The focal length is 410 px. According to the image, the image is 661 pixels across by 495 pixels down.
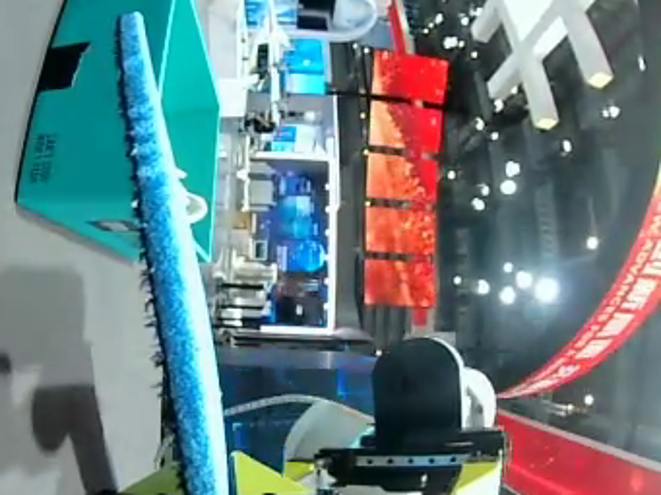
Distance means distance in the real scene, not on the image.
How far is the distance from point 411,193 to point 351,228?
134.9 centimetres

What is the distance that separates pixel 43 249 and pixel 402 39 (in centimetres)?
846.7

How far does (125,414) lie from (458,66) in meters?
8.35

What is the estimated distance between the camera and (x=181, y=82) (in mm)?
617

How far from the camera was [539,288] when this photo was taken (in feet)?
17.62

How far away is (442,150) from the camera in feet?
25.34

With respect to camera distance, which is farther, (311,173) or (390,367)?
(311,173)

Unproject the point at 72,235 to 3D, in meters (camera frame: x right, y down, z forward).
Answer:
(-0.310, -0.023, 0.430)

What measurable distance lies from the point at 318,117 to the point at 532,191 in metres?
4.06

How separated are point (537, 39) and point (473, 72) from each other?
224.7 centimetres

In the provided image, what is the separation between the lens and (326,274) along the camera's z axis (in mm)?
7401

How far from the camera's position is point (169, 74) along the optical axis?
59.2 centimetres

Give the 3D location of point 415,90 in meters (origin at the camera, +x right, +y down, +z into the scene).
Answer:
(1.796, -3.106, 7.650)

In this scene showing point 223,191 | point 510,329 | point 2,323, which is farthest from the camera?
point 223,191

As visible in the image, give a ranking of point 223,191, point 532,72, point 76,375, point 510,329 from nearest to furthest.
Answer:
point 76,375, point 532,72, point 510,329, point 223,191

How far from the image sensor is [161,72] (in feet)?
1.12

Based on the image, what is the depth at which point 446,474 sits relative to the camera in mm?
238

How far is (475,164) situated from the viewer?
7.16 meters

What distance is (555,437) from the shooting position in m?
4.03

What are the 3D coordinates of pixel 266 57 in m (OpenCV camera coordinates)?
(-0.825, -2.914, 5.747)

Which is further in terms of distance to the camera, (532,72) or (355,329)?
(355,329)

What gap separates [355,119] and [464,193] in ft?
7.94

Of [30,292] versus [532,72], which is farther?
[532,72]
